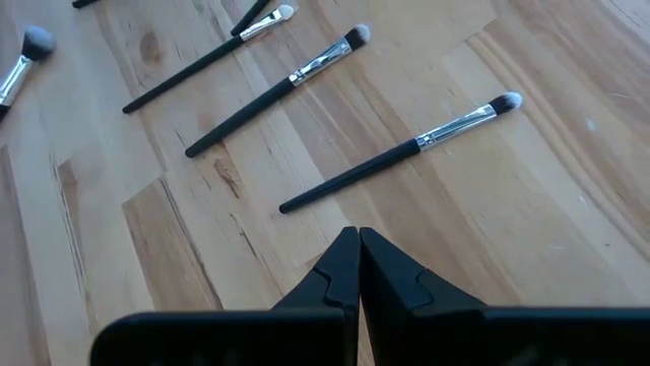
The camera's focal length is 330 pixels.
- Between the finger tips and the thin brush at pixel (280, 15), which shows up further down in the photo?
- The finger tips.
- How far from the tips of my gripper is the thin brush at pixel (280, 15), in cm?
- Around 17 centimetres.
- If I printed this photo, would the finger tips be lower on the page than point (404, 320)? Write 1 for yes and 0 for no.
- 0.
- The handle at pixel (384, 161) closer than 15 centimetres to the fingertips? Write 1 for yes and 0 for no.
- 1
